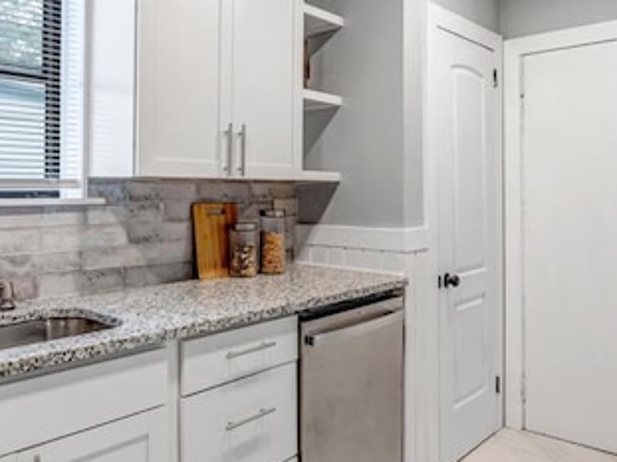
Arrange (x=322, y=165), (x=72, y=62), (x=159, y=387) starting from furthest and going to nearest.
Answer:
(x=322, y=165) → (x=72, y=62) → (x=159, y=387)

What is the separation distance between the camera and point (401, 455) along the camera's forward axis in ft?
8.03

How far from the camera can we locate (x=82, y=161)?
2.07m

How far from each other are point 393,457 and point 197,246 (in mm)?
1144

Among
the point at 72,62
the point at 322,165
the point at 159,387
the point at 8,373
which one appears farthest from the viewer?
the point at 322,165

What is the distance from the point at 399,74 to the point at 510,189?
103 cm

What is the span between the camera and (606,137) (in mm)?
2765

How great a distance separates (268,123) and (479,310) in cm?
142

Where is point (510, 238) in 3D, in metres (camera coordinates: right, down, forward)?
(1.07, 0.04, 3.09)

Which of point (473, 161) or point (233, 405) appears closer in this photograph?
point (233, 405)

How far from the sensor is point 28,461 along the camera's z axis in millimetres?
1354

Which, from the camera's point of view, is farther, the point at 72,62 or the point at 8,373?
the point at 72,62

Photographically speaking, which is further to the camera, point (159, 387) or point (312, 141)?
point (312, 141)

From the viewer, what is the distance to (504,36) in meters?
3.06

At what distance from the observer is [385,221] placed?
2482 millimetres

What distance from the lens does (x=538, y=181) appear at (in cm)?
299

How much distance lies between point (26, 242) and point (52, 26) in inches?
30.2

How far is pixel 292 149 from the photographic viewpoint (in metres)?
2.39

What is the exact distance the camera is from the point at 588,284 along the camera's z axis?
2.87 m

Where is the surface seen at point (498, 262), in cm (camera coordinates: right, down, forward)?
(100, 16, 308)

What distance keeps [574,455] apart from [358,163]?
1.74 metres

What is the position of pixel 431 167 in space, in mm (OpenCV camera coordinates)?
(536, -279, 2543)

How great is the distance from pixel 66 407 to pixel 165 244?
39.3 inches
